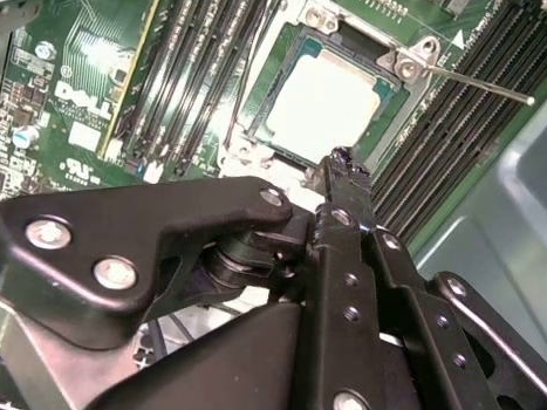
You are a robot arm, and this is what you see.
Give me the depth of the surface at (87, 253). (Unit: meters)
0.071
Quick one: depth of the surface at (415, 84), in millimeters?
210
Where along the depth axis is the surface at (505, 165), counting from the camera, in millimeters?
224
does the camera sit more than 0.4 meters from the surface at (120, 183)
no
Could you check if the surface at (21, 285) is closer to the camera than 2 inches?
no
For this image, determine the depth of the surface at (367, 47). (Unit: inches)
7.9
